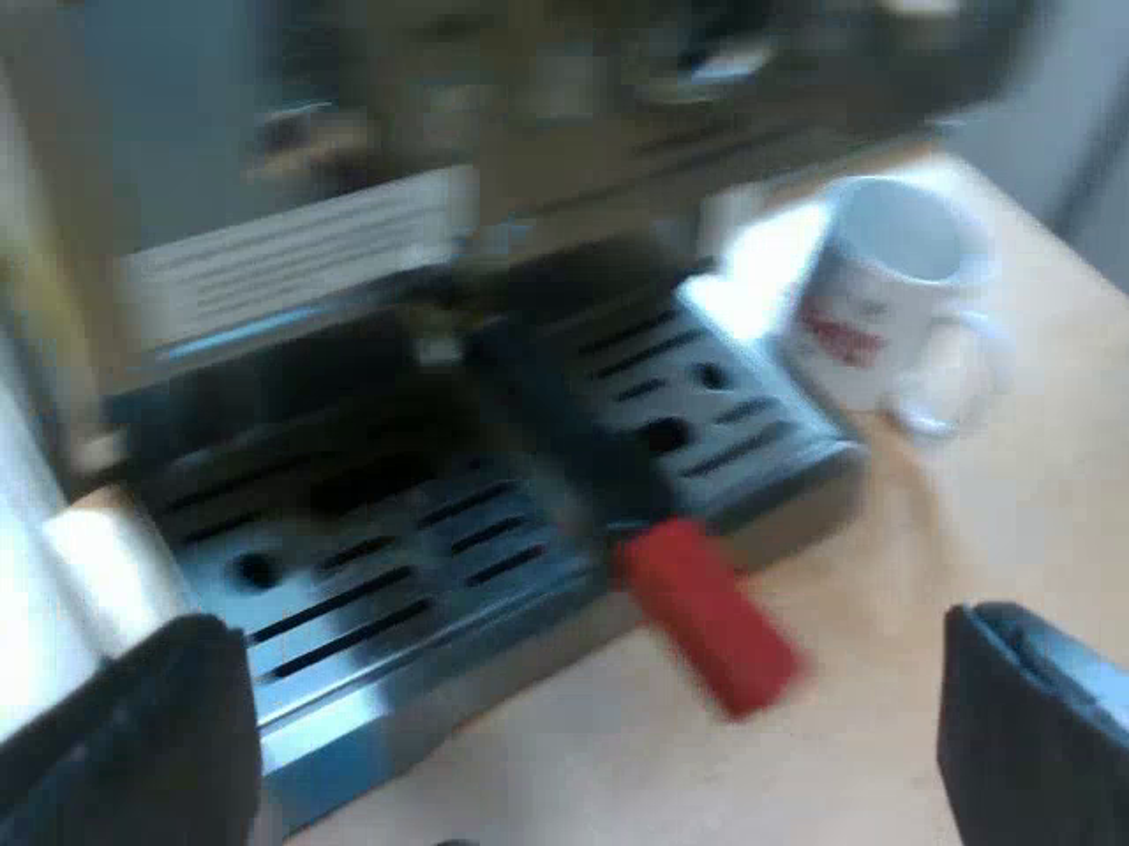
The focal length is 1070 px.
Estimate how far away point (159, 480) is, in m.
0.40
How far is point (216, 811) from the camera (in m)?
0.11
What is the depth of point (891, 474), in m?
0.55
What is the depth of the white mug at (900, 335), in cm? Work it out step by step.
Physical size ≈ 11.2 cm
Edge pixels: (875, 409), (947, 201)
Size in the image = sqrt((947 - 875)^2 + (409 - 201)^2) = 220 px
Distance = focal length * physical size / size in the image = 1070 * 11.2 / 220 = 54.5 cm
